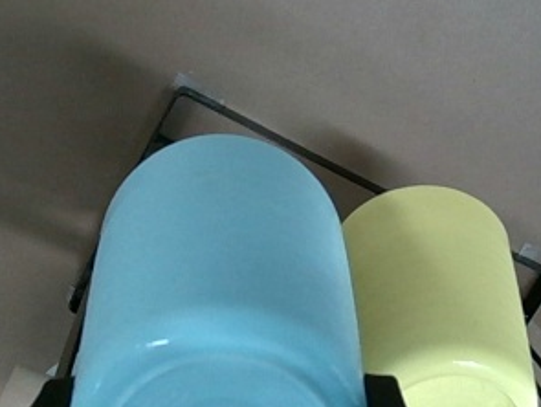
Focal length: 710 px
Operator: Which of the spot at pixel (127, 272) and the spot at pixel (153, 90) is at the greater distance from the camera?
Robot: The spot at pixel (153, 90).
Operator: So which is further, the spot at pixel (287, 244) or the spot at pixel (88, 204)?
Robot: The spot at pixel (88, 204).
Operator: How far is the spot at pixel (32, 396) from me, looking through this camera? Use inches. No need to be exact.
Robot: About 16 in.
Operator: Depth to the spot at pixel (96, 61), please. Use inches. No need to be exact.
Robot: About 13 in.
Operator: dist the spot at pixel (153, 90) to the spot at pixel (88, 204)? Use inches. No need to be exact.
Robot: About 3 in.
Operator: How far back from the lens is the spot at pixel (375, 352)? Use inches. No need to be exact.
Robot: About 9 in.
